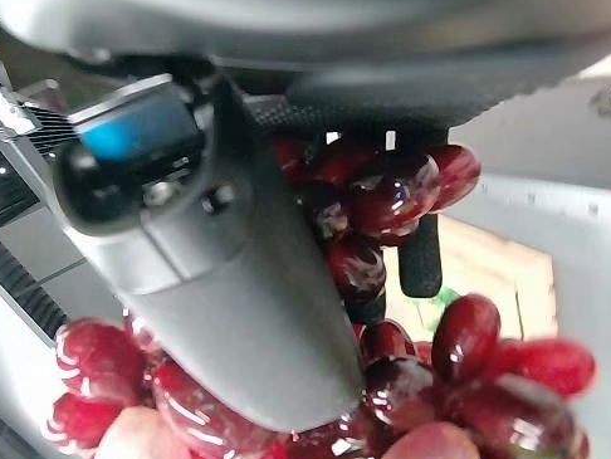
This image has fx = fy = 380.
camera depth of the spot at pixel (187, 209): 5 cm
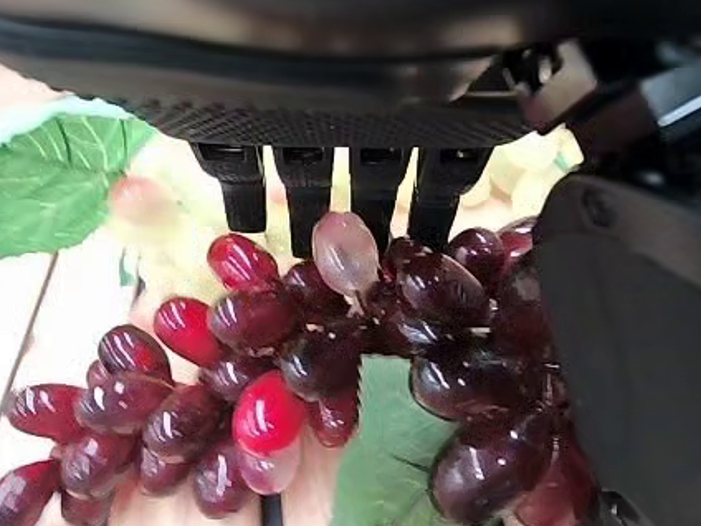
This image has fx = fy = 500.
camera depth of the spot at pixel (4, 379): 23 cm
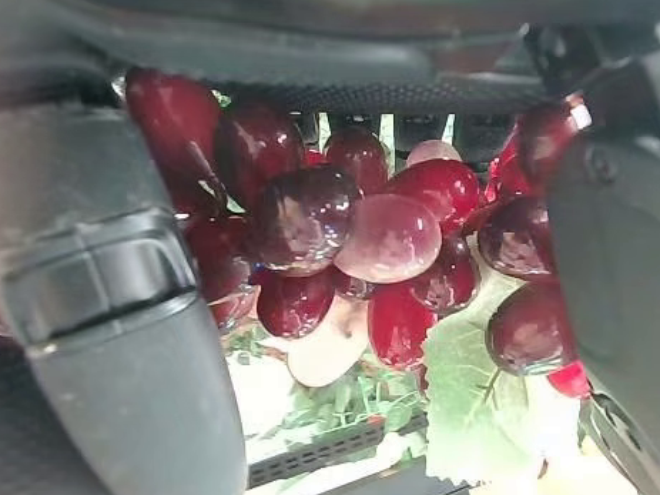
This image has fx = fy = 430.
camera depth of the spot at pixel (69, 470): 8 cm
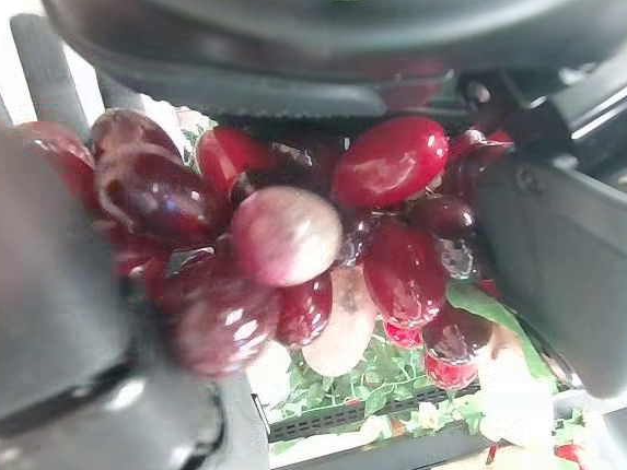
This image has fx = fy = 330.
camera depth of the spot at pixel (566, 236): 5 cm
